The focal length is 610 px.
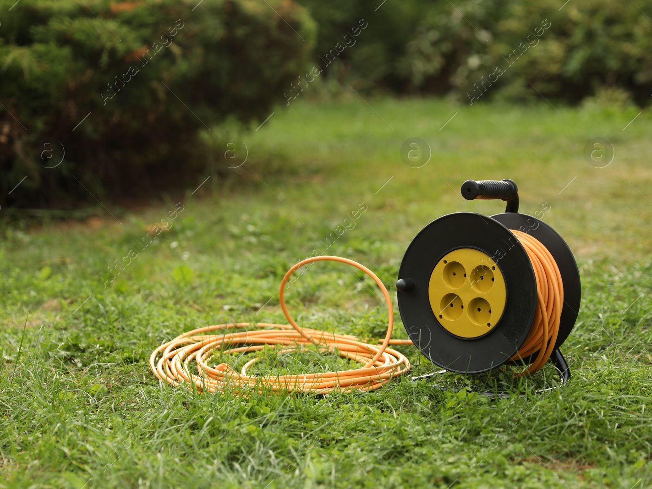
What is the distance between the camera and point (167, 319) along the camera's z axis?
320 cm

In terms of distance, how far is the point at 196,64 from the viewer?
5.71 m

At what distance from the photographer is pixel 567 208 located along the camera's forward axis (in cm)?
527

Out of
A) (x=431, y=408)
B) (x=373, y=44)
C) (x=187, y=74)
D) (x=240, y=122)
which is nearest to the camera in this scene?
(x=431, y=408)

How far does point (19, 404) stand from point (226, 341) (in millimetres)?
924

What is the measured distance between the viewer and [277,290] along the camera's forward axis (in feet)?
12.0

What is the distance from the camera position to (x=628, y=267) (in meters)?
3.77

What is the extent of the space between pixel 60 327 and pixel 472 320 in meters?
2.09

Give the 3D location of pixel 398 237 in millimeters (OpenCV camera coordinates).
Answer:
(560, -56, 4682)

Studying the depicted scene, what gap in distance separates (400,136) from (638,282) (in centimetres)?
594

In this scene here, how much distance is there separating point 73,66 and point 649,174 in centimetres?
552

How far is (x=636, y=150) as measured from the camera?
7196 millimetres

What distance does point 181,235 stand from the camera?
4719mm

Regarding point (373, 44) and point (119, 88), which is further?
point (373, 44)

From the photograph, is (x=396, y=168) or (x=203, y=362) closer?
(x=203, y=362)

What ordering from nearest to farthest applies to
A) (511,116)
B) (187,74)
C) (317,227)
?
(317,227) → (187,74) → (511,116)

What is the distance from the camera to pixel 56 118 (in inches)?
201

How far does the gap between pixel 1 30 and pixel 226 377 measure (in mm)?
4221

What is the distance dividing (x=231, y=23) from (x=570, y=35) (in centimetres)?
805

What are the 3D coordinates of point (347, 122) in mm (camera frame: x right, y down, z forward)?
(385, -2187, 10884)

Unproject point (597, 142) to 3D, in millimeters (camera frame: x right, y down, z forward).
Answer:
(3492, -1313, 7836)

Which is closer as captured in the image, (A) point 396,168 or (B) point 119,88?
(B) point 119,88

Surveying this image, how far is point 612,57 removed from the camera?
35.6ft
